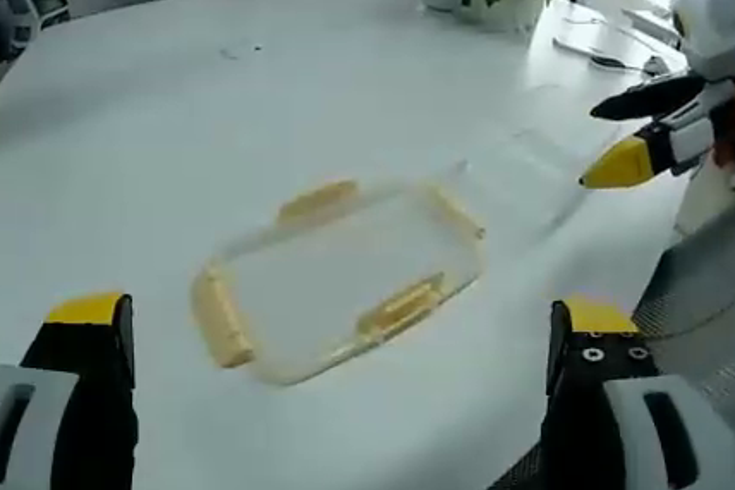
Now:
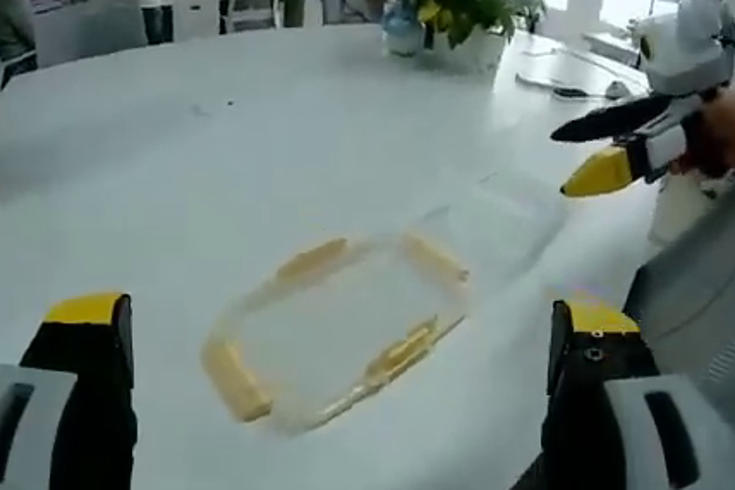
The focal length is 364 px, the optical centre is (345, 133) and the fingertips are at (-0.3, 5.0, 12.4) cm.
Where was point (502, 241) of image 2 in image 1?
[524, 201]
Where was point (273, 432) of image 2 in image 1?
[255, 382]
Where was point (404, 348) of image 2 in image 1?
[401, 305]
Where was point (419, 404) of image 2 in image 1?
[414, 369]
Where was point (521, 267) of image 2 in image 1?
[542, 231]
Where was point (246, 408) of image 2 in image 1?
[227, 354]
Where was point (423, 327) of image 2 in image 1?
[425, 284]
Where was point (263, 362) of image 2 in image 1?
[251, 306]
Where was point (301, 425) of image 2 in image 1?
[285, 378]
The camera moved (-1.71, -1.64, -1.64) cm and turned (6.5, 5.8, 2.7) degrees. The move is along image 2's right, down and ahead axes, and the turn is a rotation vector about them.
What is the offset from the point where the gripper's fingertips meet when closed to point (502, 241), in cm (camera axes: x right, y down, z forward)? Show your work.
Same point in image 1: (524, 201)
Lens distortion: too large to triangulate
Depth by eye ~ 31.5 cm
Right of the camera ~ 15.0 cm
Down from the camera ~ 10.3 cm
Offset = (right, down, depth) - fingertips = (15.0, 10.3, 31.5) - (-0.3, 5.0, 12.4) = (15.3, 5.3, 19.1) cm
Would the fingertips close on that exact spot? no
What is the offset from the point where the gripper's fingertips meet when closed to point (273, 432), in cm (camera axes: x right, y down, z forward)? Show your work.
Same point in image 1: (255, 382)
Lens distortion: large, but it mostly cancels out here
Without the rotation = (255, 382) rotated by (-6.5, -5.8, -2.7) degrees = (219, 463)
Parallax in x = 219 - 273 = -54 px
Pixels from centre = 219 - 345 = -126 px
Depth = (focal length * move right - pixels from centre * move ahead) / parallax = (364 * (-1.71) - (-126) * (-1.64)) / (-54) = (-622.44 - 206.64) / (-54) = -829.08 / (-54) = 15.4 cm
Right of the camera ~ -4.2 cm
Down from the camera ~ 17.2 cm
Offset = (right, down, depth) - fingertips = (-4.2, 17.2, 15.4) - (-0.3, 5.0, 12.4) = (-3.9, 12.2, 3.0) cm
Would the fingertips close on that exact spot? no
